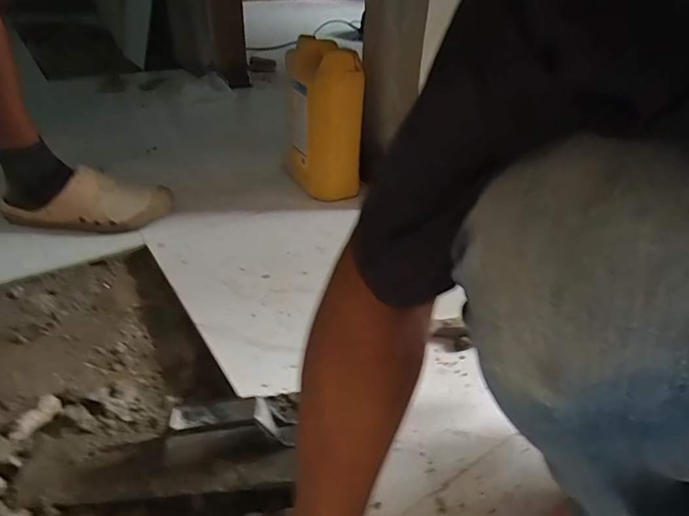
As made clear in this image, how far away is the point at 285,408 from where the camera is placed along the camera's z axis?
52.7 cm

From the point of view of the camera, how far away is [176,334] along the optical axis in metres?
0.654

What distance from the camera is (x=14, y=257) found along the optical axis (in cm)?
82.4

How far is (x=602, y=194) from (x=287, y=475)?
41.9cm

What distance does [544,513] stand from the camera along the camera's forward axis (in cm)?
44.5

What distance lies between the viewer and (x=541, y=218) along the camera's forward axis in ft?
0.561

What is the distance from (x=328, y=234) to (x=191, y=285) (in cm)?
25.7

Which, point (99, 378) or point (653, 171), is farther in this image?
point (99, 378)

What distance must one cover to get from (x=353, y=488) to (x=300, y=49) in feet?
2.728

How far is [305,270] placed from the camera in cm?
76.2

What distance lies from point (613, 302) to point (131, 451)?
1.629 feet

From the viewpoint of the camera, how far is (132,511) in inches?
17.85

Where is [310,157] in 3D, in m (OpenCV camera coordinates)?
(-0.066, -0.196, 0.909)

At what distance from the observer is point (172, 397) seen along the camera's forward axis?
584 millimetres

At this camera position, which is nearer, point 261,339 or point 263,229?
point 261,339

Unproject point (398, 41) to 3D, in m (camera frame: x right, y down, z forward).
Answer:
(0.103, -0.414, 0.889)

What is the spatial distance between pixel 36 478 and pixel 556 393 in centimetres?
52.7

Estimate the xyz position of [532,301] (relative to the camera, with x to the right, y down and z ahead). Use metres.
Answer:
(0.070, 0.016, 0.174)

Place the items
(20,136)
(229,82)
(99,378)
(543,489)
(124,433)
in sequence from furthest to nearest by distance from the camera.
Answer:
(229,82) → (20,136) → (99,378) → (124,433) → (543,489)

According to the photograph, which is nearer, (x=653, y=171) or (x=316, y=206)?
(x=653, y=171)

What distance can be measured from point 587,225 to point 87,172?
866mm

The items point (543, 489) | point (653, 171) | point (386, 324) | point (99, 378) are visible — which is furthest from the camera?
point (99, 378)

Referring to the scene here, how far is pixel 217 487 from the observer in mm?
457
